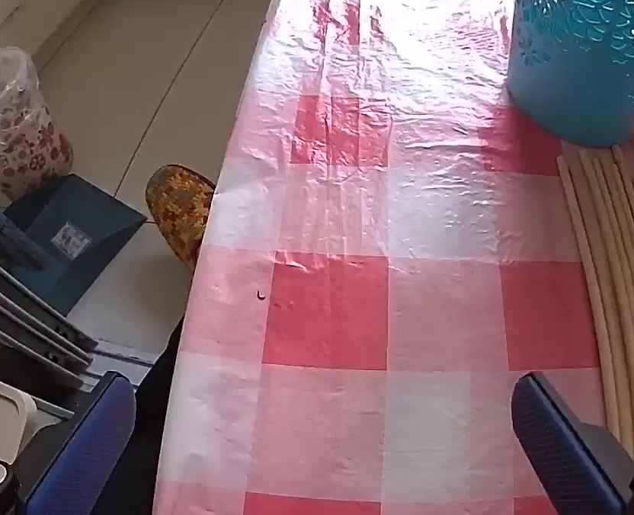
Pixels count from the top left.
Question: Less than 40cm between the lens and point 207,119?
Answer: no

Question: Guess how far point 23,83 is from the lens. Round it.
Answer: 66cm

Question: Give me the direct distance from point 352,347 to point 23,83. Round it.
Answer: 78cm

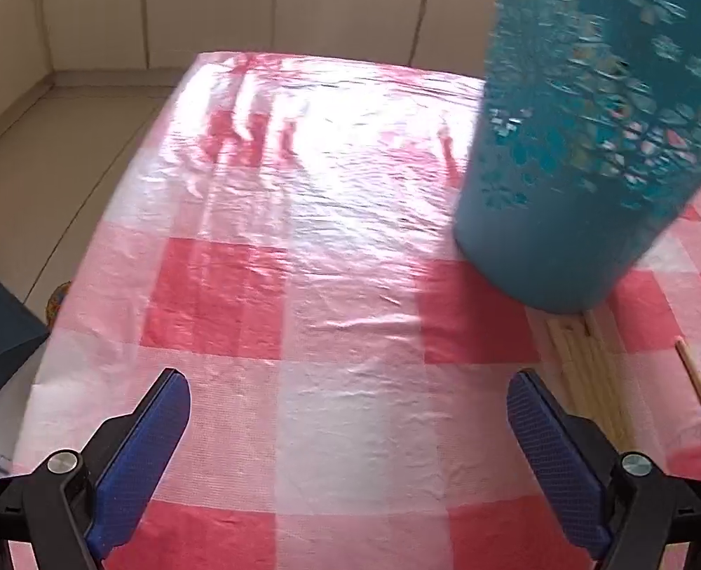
Question: Less than 50cm between the lens and point 293,48?
Answer: no

Question: Guess how far point 146,321 is from the lens. Round it.
Answer: 15cm

Question: Give me the direct distance from point 146,321 to point 625,431. Round it.
Answer: 20cm

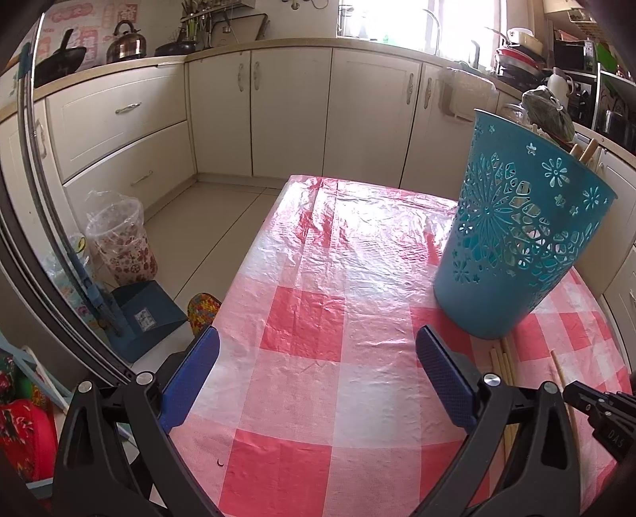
Question: Less than 100cm between the lens and point 168,266?
Answer: yes

Question: Guess how far point 126,154 is from the lens. Round it.
Answer: 72cm

Question: Give me the direct distance from point 165,131 to point 126,154. Round it.
Answer: 26cm

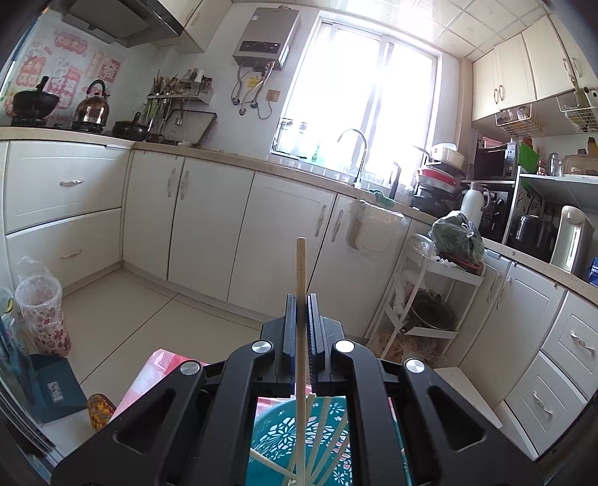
Question: Less than 200cm between the lens and point 439,288?
Answer: yes

Question: Guess how far point 317,145 is from the lens. Round it.
Answer: 147cm

Question: Give me the direct distance from point 269,226 to point 333,254. Round it.
Answer: 31cm

